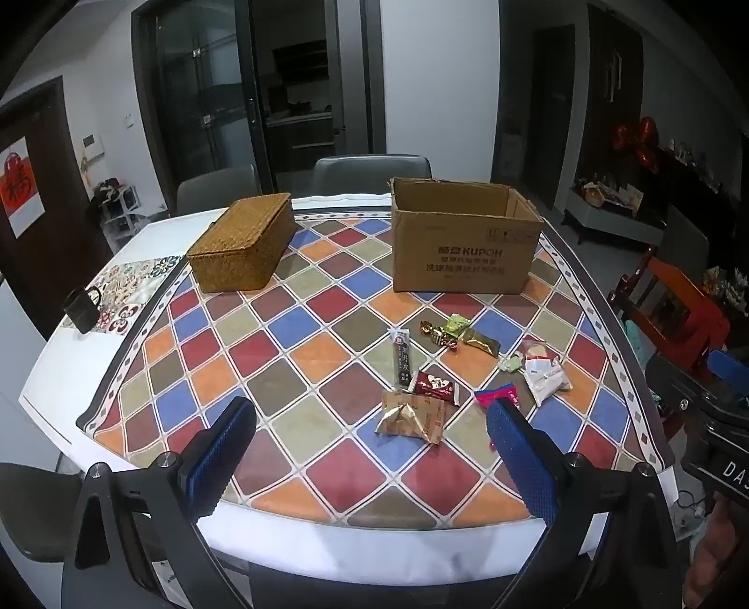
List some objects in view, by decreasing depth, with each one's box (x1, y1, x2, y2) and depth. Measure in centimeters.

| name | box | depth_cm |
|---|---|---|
| dark grey chair | [176, 165, 262, 216] | 88.0 |
| dark grey chair | [311, 155, 432, 196] | 79.8 |
| brown woven basket | [187, 193, 297, 293] | 44.4 |
| green snack packet | [442, 314, 470, 338] | 40.5 |
| brown snack packet | [460, 328, 500, 358] | 39.2 |
| cardboard box | [391, 178, 543, 294] | 38.9 |
| grey snack stick packet | [389, 329, 411, 390] | 38.6 |
| green snack packet | [499, 354, 522, 372] | 35.4 |
| dark red snack packet | [409, 371, 459, 406] | 33.4 |
| white snack packet | [523, 359, 572, 407] | 31.5 |
| pink candy wrapper | [475, 384, 520, 409] | 30.8 |
| brown snack packet | [376, 391, 447, 444] | 29.2 |

